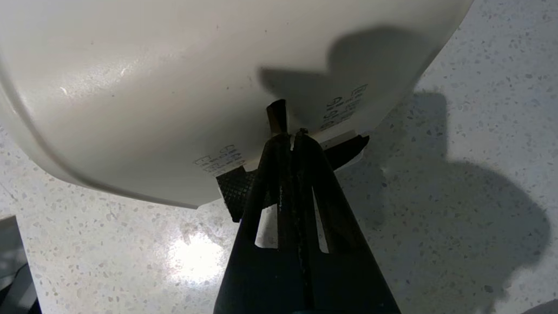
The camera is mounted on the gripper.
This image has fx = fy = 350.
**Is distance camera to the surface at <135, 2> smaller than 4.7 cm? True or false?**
false

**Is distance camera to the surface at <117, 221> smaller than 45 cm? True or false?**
true

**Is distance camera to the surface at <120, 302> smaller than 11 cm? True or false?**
false

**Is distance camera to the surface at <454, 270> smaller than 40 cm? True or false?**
true

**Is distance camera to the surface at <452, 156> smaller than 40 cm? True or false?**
true

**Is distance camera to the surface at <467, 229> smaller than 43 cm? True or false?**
true

